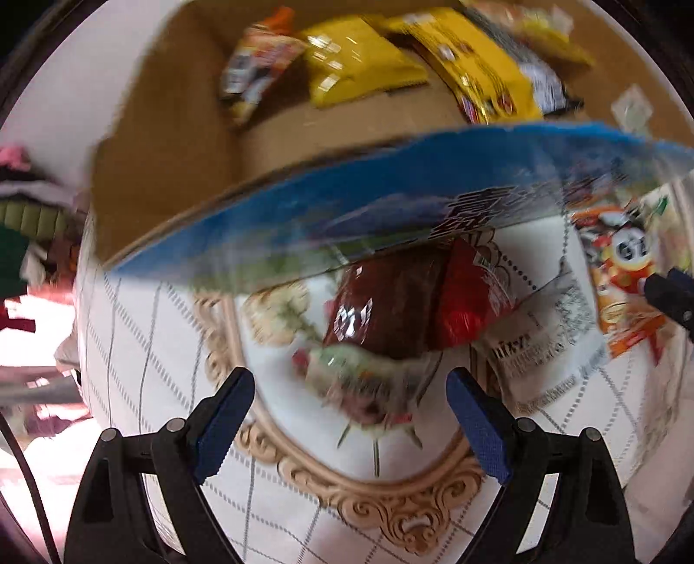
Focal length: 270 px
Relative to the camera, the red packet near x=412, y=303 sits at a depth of 143 mm.
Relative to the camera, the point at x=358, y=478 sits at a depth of 138 mm.
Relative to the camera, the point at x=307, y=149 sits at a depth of 162 mm.
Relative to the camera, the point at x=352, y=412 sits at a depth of 143 mm.
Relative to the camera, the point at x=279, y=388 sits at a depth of 147 mm.
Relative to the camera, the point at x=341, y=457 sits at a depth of 140 mm.
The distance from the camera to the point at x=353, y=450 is 139 mm.
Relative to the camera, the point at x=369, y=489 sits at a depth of 137 mm.
